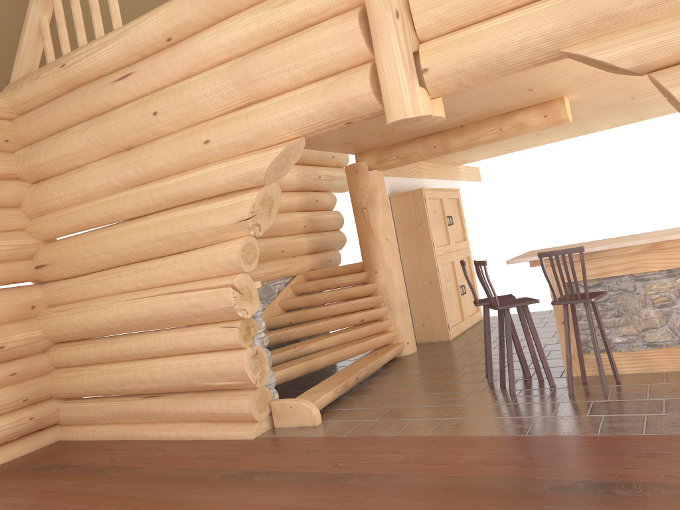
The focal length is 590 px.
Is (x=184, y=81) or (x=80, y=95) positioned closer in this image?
(x=184, y=81)

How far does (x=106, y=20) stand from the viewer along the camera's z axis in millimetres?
7991

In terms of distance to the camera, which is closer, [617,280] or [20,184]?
[617,280]

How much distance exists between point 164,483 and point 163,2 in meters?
6.74

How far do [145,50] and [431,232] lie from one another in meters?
4.89

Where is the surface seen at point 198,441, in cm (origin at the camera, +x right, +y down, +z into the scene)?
(-145, 192, 605)

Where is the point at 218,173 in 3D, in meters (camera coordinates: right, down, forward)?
(-1.18, -0.80, 5.76)

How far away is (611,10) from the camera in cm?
396

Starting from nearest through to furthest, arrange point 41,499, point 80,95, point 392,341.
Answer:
point 41,499 → point 80,95 → point 392,341

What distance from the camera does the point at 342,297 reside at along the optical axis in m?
8.67

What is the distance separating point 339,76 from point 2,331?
4965mm

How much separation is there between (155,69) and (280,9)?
1.62m

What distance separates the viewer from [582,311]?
19.3 feet

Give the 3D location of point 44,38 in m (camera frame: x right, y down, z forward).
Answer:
(-3.56, -2.61, 7.10)

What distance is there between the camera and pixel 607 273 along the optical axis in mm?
5655

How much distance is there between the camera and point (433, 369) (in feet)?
24.1

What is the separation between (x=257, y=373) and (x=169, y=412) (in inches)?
49.7

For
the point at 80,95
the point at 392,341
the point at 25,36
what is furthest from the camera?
the point at 392,341

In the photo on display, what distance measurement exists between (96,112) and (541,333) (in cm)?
647

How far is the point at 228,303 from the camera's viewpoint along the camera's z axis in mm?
5769

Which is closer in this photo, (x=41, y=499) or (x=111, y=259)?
(x=41, y=499)

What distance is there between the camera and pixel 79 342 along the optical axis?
7135mm

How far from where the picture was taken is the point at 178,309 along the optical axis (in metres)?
6.08
